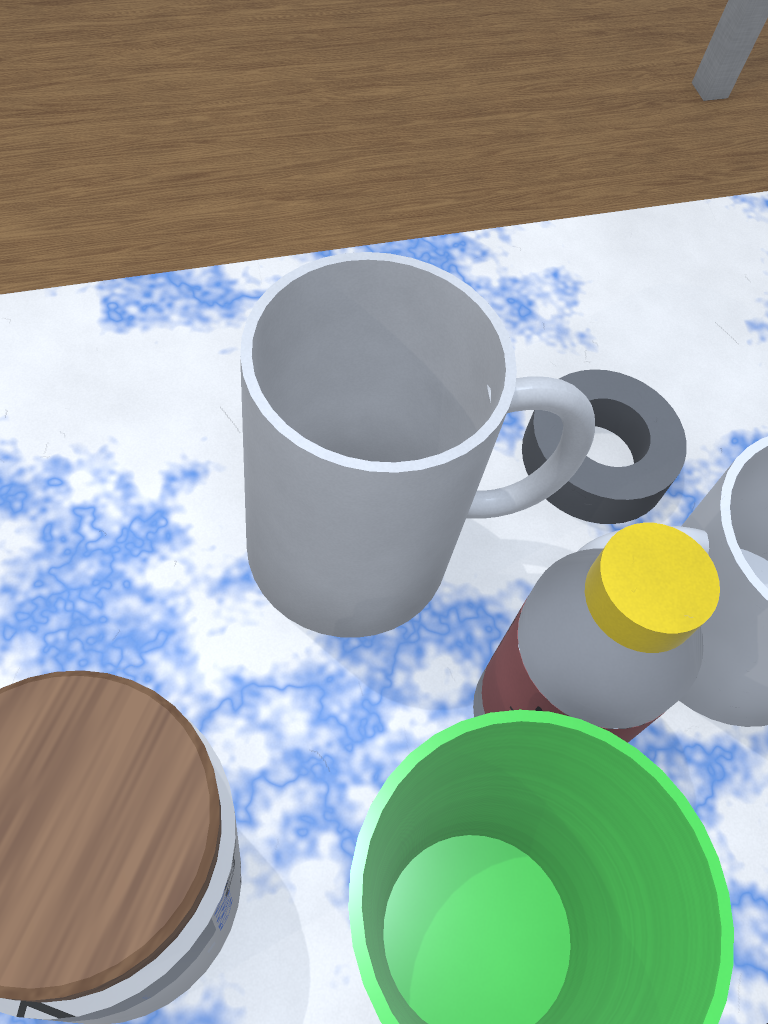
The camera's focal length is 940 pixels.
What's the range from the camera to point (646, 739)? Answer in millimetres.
Point (646, 739) has a depth from the camera of 324 mm.
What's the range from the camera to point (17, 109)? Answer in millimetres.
Point (17, 109) has a depth from the camera of 1553 mm.
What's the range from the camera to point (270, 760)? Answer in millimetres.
Point (270, 760) has a depth from the camera of 306 mm.
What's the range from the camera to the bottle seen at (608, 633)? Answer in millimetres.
The bottle seen at (608, 633) has a depth from the camera of 233 mm.
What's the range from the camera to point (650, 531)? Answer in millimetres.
Point (650, 531) has a depth from the camera of 236 mm.
